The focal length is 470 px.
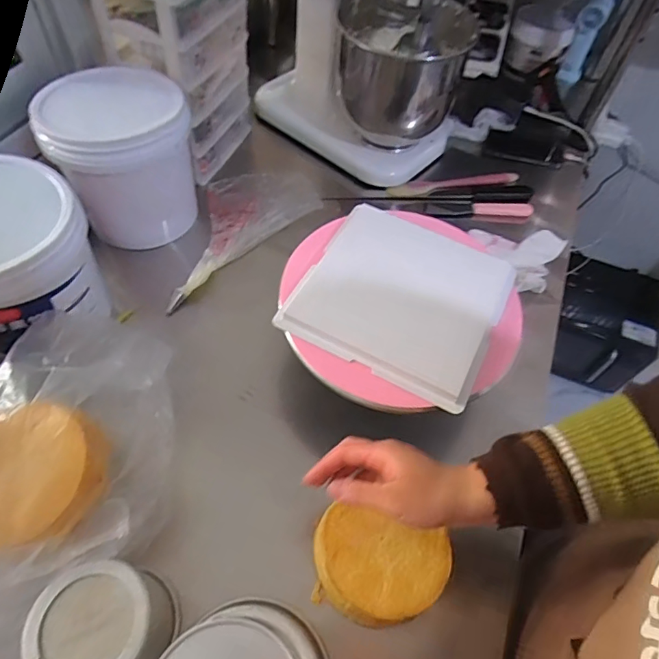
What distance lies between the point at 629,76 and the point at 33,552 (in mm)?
1217

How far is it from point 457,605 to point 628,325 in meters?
1.045

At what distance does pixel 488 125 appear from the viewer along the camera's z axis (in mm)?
933

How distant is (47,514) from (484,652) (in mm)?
468

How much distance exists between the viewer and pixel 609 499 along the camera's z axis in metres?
0.372

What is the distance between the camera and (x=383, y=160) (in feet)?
2.824

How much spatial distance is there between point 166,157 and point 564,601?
27.07 inches

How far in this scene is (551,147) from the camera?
101.1cm

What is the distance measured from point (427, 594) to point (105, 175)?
2.048ft

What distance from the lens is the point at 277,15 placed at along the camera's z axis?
1.107 meters

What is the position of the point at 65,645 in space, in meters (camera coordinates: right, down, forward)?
(-0.216, 0.258, 0.387)

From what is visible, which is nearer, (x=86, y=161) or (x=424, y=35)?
(x=86, y=161)

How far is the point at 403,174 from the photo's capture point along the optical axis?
34.53 inches

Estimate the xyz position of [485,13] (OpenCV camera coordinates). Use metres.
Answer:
(0.333, -0.676, 1.014)

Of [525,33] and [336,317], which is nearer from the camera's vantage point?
[336,317]

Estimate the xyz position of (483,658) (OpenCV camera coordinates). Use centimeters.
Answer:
(16.6, 35.6, 51.3)

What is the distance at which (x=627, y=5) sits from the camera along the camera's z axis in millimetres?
945

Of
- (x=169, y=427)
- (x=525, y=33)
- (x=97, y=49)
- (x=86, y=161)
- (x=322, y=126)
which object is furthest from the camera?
(x=525, y=33)

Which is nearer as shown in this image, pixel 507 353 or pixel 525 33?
pixel 507 353

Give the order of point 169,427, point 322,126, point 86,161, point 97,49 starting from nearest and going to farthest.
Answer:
point 169,427, point 86,161, point 97,49, point 322,126

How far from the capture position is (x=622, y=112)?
99.3cm

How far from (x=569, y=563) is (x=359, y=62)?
2.423 ft

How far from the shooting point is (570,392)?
1464 millimetres
